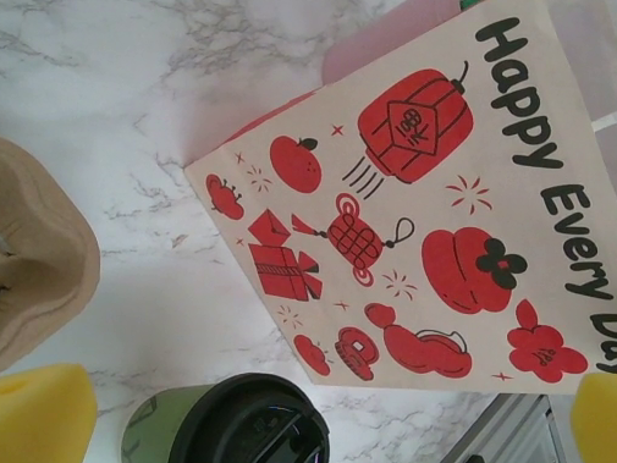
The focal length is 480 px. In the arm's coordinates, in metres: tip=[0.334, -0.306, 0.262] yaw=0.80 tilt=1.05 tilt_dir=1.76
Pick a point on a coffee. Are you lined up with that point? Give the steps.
Coffee: pixel (235, 459)
Where the gripper would land if lowered vertically: (27, 379)
Gap right in the picture ≈ 0.061 m
Gap up in the picture ≈ -0.033 m
Picture right, in the arm's axes = (cos(yaw), sin(yaw)) = (cos(0.80), sin(0.80)) = (0.697, 0.717)
Picture up, in the arm's axes = (-sin(yaw), cos(yaw)) = (-0.717, 0.697)
Move = gap right * picture right + gap up * picture up = 0.061 * (0.697, 0.717) + (-0.033) * (-0.717, 0.697) = (0.066, 0.021) m
Target = tip + move = (0.334, -0.306) + (0.066, 0.021) = (0.400, -0.285) m
Length of the move = sqrt(0.066^2 + 0.021^2) = 0.069 m
Lined up (within 0.02 m)? 0.069 >= 0.02, so no
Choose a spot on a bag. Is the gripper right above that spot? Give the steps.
Bag: pixel (429, 198)
Where the gripper would land if lowered vertically: (27, 379)
Gap right in the picture ≈ 0.127 m
Gap up in the picture ≈ 0.094 m
Picture right, in the arm's axes = (cos(yaw), sin(yaw)) = (cos(0.80), sin(0.80)) = (0.697, 0.717)
Picture up, in the arm's axes = (-sin(yaw), cos(yaw)) = (-0.717, 0.697)
Move = gap right * picture right + gap up * picture up = 0.127 * (0.697, 0.717) + 0.094 * (-0.717, 0.697) = (0.021, 0.157) m
Target = tip + move = (0.334, -0.306) + (0.021, 0.157) = (0.355, -0.149) m
Length of the move = sqrt(0.021^2 + 0.157^2) = 0.158 m
Lined up (within 0.02 m)? 0.158 >= 0.02, so no
